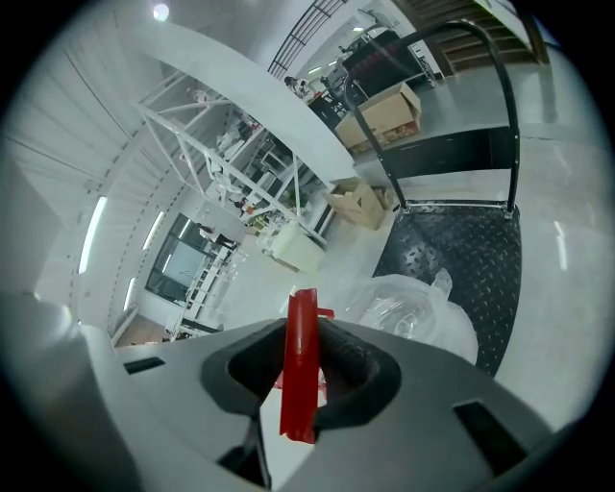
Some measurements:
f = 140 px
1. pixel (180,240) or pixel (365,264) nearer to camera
pixel (365,264)
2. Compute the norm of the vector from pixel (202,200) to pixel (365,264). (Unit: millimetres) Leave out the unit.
5817
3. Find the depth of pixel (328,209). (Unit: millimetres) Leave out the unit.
1346
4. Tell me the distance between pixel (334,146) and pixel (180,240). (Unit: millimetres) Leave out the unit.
6060
